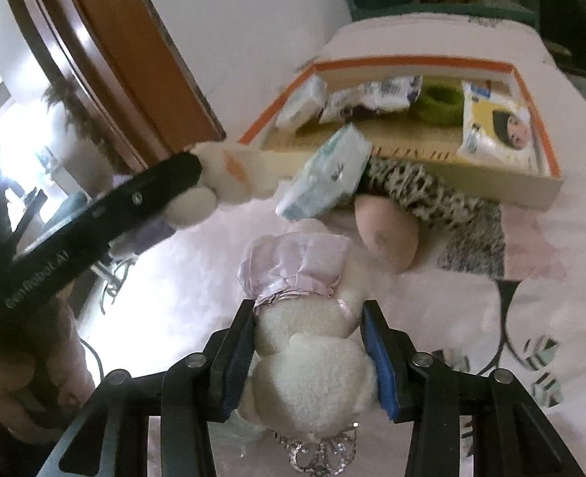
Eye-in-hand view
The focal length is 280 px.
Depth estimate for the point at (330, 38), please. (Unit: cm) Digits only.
68.2

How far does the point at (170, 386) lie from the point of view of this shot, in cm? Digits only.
6.5

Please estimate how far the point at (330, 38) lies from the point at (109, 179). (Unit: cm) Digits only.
72.0

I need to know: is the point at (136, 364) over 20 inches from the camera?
no

